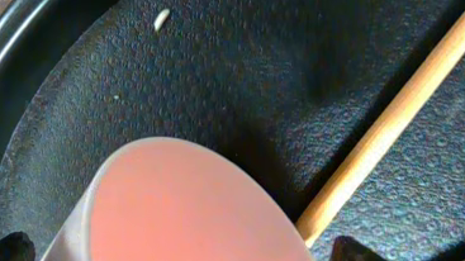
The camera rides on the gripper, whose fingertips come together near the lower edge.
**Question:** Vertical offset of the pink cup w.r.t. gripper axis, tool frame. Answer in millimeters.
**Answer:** I'd say 5 millimeters down.

